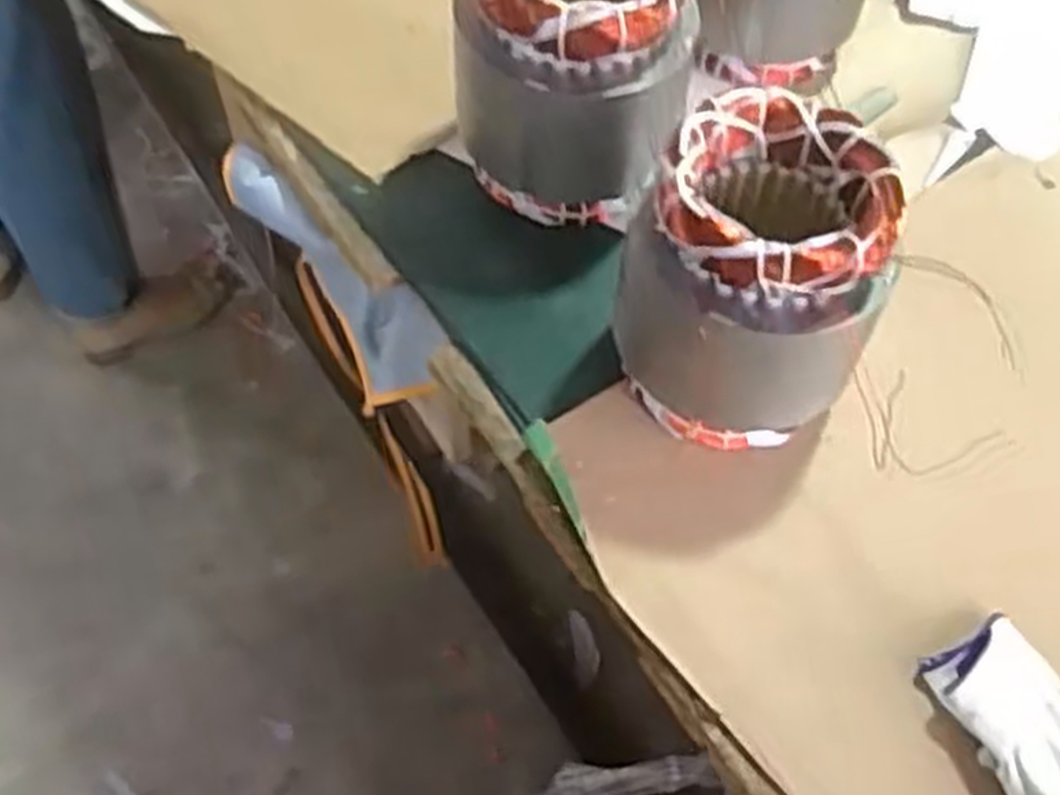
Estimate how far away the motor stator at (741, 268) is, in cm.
63.0
